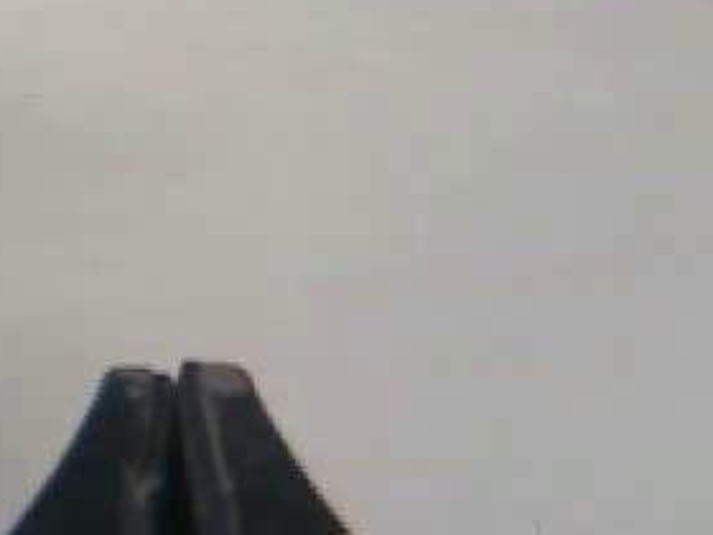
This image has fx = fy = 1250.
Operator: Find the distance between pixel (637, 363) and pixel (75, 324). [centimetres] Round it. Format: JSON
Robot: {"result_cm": 17}
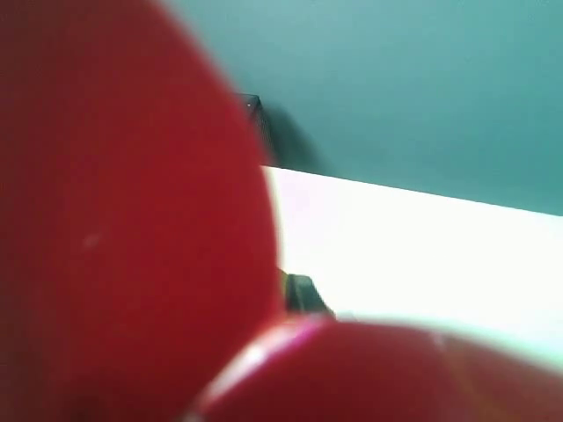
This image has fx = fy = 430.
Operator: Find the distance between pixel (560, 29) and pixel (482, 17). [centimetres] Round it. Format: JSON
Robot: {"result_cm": 7}
